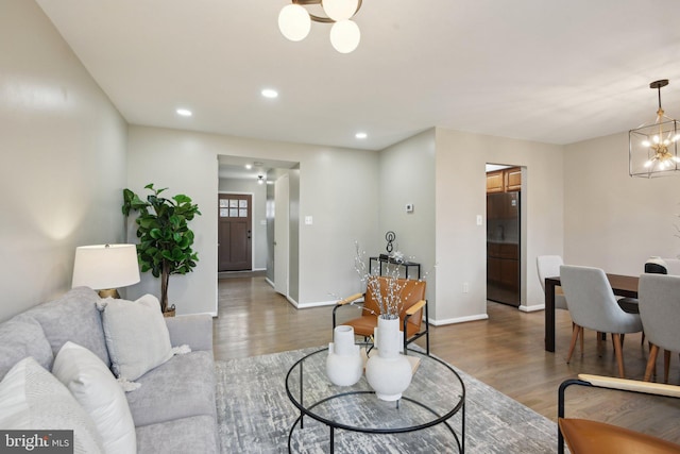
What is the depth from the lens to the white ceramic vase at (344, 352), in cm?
165.0
